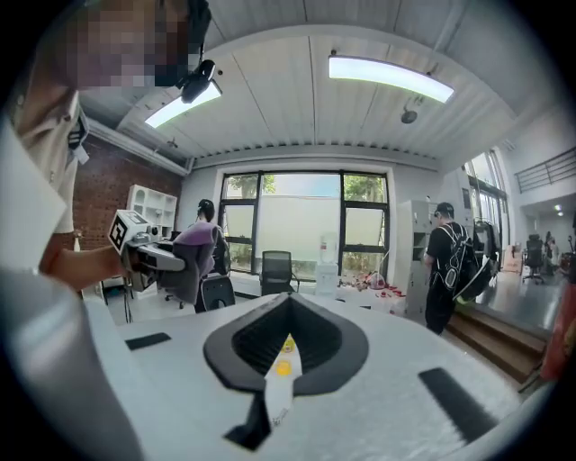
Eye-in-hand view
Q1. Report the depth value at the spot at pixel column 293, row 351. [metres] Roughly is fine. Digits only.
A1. 0.41

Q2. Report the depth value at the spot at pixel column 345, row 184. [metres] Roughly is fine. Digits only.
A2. 2.59

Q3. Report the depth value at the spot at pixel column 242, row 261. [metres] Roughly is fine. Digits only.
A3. 2.84

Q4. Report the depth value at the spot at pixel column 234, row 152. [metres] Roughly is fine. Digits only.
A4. 2.59

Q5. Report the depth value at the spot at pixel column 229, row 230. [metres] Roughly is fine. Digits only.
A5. 3.00

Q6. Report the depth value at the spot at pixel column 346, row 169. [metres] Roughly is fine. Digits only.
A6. 2.53

